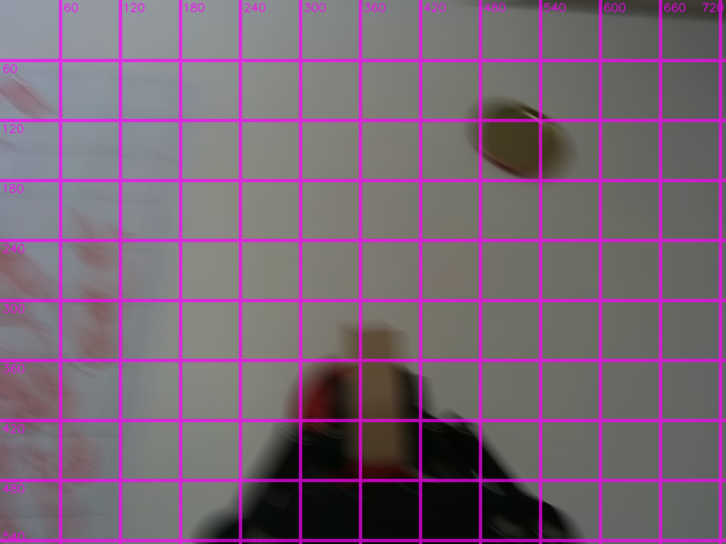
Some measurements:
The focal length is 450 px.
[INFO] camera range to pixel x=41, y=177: 0.26m.
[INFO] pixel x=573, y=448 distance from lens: 0.26m.
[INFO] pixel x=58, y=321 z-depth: 0.24m.
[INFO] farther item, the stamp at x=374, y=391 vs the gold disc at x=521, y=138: The gold disc.
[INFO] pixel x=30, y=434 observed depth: 0.22m.
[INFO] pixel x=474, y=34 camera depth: 0.37m.
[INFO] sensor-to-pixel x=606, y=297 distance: 0.30m.
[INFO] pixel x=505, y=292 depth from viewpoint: 0.29m.
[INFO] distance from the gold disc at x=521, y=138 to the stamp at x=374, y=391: 0.26m.
